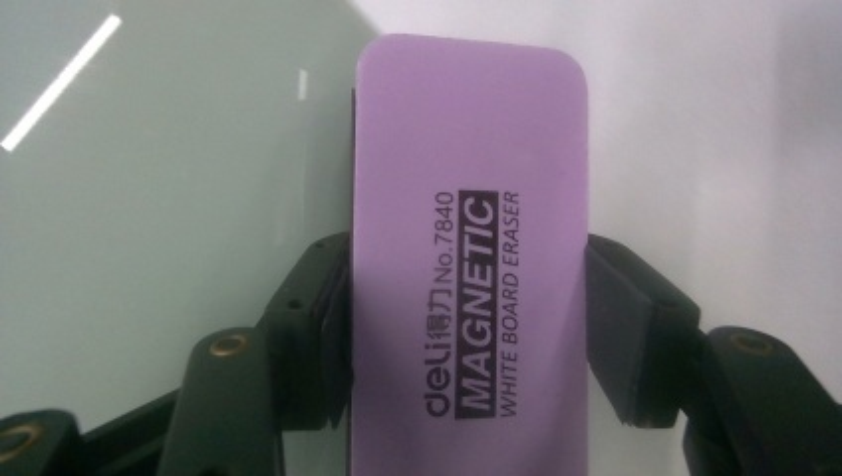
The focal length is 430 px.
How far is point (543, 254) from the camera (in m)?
0.082
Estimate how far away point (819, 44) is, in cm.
21.0
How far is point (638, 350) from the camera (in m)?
0.069
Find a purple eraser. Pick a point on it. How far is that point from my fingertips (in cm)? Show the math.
Where the fingertips would meet: at (457, 266), depth ~ 11.4 cm
Purple eraser: at (469, 401), depth ~ 7.8 cm
Ahead = object depth - fingertip depth = 7.8 - 11.4 = -3.6 cm
Right of the fingertips ~ -0.1 cm
Down from the fingertips ~ 2.2 cm
Total distance = sqrt(ahead**2 + right**2 + down**2) = sqrt((-3.6)**2 + (-0.1)**2 + 2.2**2) = 4.2 cm
